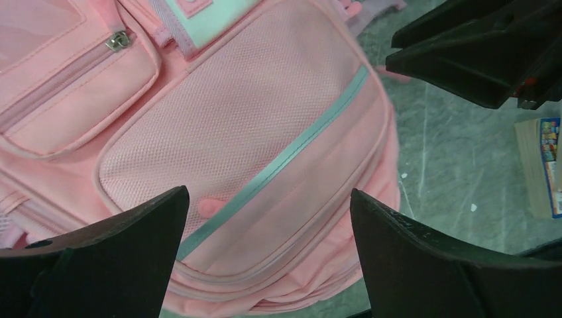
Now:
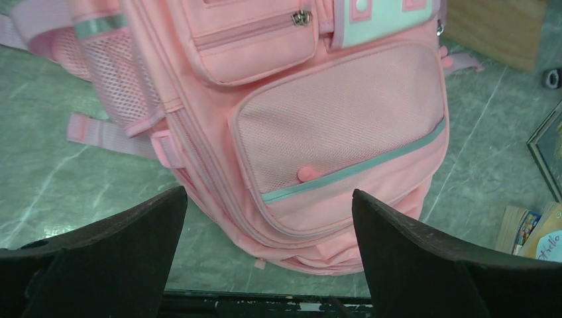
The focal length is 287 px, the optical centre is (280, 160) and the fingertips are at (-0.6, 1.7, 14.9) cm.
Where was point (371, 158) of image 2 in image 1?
[278, 154]
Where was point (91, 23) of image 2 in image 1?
out of view
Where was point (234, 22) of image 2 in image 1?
[32, 82]
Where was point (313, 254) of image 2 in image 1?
[285, 288]
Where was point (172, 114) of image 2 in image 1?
[14, 213]
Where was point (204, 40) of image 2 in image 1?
[3, 118]
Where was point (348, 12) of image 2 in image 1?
[178, 8]
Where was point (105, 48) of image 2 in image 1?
out of view
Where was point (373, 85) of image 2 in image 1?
[245, 71]
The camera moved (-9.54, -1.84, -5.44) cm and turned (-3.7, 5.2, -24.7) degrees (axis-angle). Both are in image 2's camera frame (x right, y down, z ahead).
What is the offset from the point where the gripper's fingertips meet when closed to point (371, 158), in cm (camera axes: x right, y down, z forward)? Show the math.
In image 1: (278, 154)
Lens distortion: small
With the camera's turn undone = (278, 154) rotated by (3.7, -5.2, 24.7) degrees = (259, 130)
Disparity in x = 259 - 371 = -112 px
Pixels from centre = 259 - 280 = -21 px
Depth = (focal length * move right - pixels from centre * move ahead) / disparity = (287 * (-9.54) - (-21) * (-5.44)) / (-112) = (-2737.98 - 114.24) / (-112) = -2852.22 / (-112) = 25.5 cm
Right of the camera = (x - centre x) * depth / focal length = (371 - 280) * 25.5 / 287 = 8.1 cm
Down from the camera = (y - centre y) * depth / focal length = (158 - 160) * 25.5 / 287 = -0.2 cm
Offset = (right, down, depth) - fingertips = (8.1, -0.2, 25.5) - (-0.6, 1.7, 14.9) = (8.7, -1.9, 10.6) cm
Between the fingers? no
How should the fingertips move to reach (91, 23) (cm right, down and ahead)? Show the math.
In image 1: out of view, so can't triangulate
Depth by eye: about 20.4 cm
Right of the camera: about -13.6 cm
Down from the camera: about -9.9 cm
Offset = (right, down, depth) - fingertips = (-13.6, -9.9, 20.4) - (-0.6, 1.7, 14.9) = (-13.0, -11.6, 5.5) cm
Between the fingers? no
